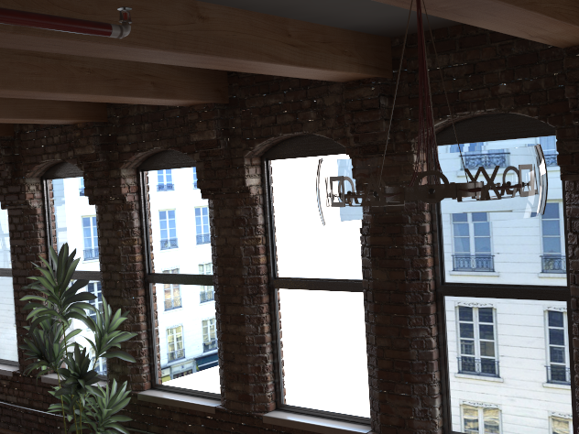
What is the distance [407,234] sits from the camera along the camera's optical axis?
5.44 meters

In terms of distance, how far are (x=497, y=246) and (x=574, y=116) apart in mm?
1047

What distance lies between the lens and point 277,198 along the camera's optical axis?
6.34 m

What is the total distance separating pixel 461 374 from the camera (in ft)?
17.8

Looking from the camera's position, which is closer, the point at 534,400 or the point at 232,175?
the point at 534,400

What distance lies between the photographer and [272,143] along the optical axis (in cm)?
621

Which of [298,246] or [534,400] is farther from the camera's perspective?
[298,246]

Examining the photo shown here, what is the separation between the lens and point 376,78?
5231 mm

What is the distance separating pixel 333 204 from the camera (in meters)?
2.74

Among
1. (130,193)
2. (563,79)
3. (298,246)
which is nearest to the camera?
(563,79)

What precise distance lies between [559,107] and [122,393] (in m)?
4.47

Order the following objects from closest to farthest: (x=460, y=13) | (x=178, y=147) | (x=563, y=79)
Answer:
(x=460, y=13) → (x=563, y=79) → (x=178, y=147)

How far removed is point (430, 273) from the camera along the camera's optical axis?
17.9ft

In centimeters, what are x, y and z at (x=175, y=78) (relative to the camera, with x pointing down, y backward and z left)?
(-100, -583, 82)

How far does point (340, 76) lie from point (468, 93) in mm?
798

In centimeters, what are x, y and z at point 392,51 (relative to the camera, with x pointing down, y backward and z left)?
(-109, -534, -68)

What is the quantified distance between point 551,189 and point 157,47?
2.63 m

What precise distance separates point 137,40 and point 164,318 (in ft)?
13.1

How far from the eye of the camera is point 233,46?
413 cm

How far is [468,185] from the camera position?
8.28 feet

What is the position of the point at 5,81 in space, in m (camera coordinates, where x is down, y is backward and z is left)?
(-0.80, -4.75, 1.67)

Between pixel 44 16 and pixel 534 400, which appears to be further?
pixel 534 400

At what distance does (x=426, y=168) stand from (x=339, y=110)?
10.4ft
